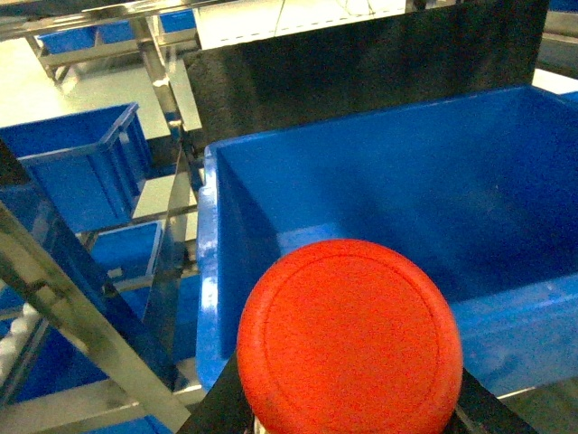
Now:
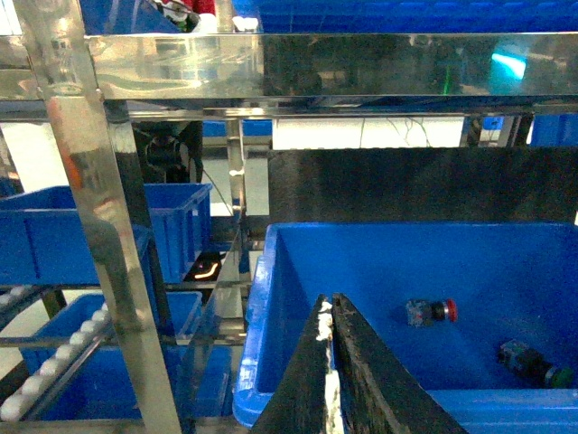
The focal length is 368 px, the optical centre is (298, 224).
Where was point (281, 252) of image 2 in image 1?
[226, 174]
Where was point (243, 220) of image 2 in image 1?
[183, 136]
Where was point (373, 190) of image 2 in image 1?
[316, 83]
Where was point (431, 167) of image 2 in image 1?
[378, 44]
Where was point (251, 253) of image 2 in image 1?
[201, 170]
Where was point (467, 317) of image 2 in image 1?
[430, 202]
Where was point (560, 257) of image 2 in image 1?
[519, 123]
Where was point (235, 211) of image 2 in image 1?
[172, 127]
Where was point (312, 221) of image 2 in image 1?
[253, 133]
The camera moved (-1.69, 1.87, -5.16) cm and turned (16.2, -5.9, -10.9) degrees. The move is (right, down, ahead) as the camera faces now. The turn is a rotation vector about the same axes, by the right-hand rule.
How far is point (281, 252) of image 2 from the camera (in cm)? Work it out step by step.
Same point in image 1: (226, 174)
Lens distortion: small
Without the rotation = (226, 174) rotated by (-16.2, 5.9, 10.9) degrees = (266, 269)
Parallax in y = 269 - 252 = 17 px
Pixels from centre = 269 - 224 = 45 px
Depth = (focal length * move down - pixels from centre * move ahead) / parallax = (368 * 1.87 - 45 * (-5.16)) / 17 = (688.16 - (-232.2)) / 17 = 920.36 / 17 = 54.1 cm
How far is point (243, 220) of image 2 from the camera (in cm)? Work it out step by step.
Same point in image 1: (183, 136)
Lens distortion: small
Without the rotation = (183, 136) rotated by (-16.2, 5.9, 10.9) degrees = (234, 227)
Parallax in x = 234 - 243 = -9 px, too small to triangulate
Estimated depth ≈ 106.8 cm
